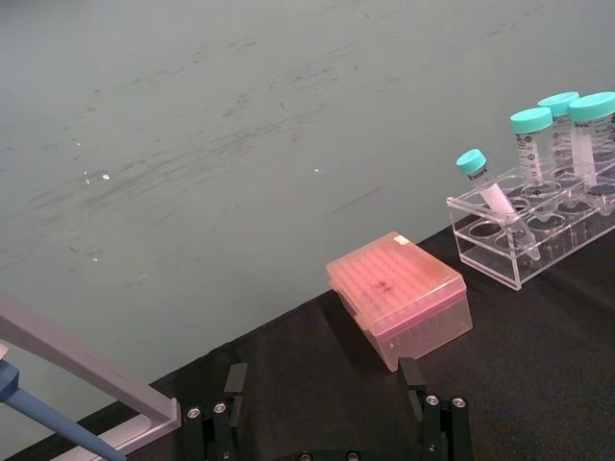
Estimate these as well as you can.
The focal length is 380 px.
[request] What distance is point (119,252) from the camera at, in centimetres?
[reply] roughly 64.6 cm
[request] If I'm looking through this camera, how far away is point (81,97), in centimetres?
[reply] roughly 56.1 cm
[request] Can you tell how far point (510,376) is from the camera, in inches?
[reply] roughly 10.4 in
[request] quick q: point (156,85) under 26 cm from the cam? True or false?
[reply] false
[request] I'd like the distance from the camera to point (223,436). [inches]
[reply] roughly 5.4 in
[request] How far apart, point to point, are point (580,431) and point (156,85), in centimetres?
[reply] roughly 63.6 cm
